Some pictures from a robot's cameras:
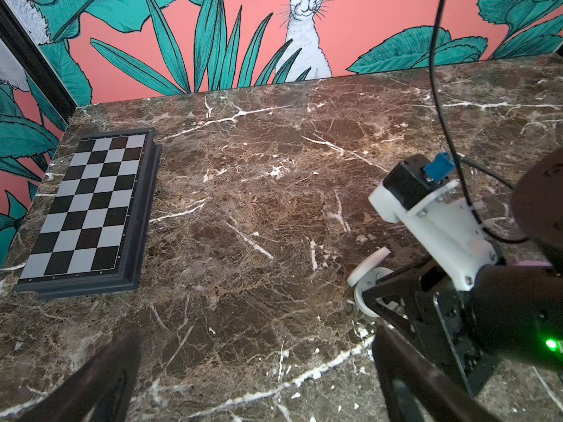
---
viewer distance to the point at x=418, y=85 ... 54.1 centimeters
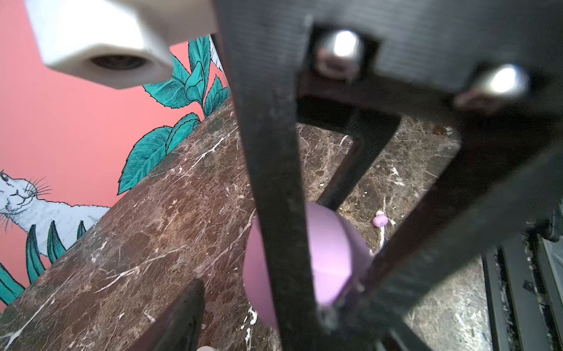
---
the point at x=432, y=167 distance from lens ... 37.5 centimeters
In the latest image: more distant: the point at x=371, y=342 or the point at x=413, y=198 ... the point at x=413, y=198
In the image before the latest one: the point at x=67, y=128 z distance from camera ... 42.7 centimeters
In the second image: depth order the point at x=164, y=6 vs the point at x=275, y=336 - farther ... the point at x=275, y=336
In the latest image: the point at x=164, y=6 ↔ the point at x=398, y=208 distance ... 36.9 centimeters
